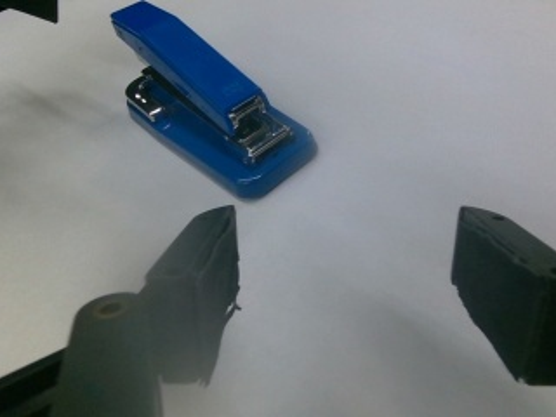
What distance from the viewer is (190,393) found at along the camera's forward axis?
0.130 m

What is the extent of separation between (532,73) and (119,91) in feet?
0.876

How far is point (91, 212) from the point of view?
0.199 m

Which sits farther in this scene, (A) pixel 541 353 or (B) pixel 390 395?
(B) pixel 390 395

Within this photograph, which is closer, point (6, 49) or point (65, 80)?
point (65, 80)

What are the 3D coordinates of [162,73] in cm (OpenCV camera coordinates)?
(-5.9, -7.0, 20.2)

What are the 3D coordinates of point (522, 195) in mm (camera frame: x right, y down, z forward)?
(103, -5, 150)

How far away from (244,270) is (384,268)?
2.23 inches

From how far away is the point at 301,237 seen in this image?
6.35 inches

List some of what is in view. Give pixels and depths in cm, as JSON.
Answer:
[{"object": "stapler", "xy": [204, 99], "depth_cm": 17.8}]

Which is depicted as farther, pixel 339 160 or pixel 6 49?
pixel 6 49

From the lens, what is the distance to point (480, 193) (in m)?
0.155

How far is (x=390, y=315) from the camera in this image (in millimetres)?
131

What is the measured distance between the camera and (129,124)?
24.6 centimetres

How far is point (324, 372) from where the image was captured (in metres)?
0.124

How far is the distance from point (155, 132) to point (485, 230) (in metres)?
0.189

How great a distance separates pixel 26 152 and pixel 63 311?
5.28 inches

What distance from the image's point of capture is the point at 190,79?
18.1cm
